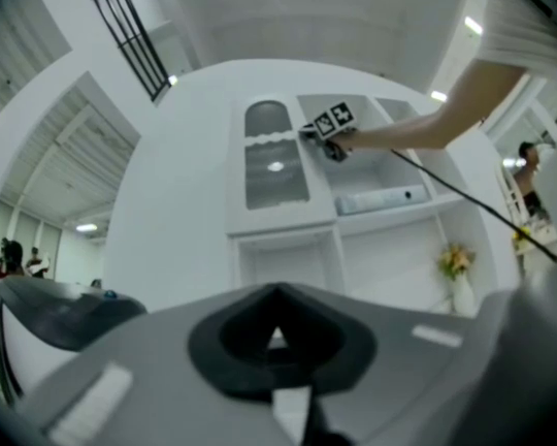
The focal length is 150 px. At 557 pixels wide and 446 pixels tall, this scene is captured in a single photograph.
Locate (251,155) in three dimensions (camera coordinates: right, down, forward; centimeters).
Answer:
(-9.0, -22.2, 47.5)

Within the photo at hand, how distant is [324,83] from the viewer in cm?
102.1

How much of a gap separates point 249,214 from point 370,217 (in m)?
0.334

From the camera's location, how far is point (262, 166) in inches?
18.09

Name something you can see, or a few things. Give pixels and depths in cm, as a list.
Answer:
- door (275, 163): 46.0 cm

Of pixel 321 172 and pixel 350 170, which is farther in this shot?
pixel 350 170

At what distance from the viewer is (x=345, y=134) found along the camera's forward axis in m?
0.362

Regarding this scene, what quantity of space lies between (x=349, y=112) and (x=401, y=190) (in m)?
0.290

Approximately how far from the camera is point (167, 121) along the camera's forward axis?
1013mm

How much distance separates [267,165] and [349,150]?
250 mm

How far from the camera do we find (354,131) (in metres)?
0.348

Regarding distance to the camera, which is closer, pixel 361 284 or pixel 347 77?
pixel 361 284

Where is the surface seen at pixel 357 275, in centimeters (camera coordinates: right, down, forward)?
(30.9, 21.0, 56.8)

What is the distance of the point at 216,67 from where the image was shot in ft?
4.480

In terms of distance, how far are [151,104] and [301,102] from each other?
5.230ft

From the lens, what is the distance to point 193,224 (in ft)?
2.250

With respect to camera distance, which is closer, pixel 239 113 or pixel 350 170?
pixel 239 113

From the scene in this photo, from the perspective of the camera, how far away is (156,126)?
101.3 cm
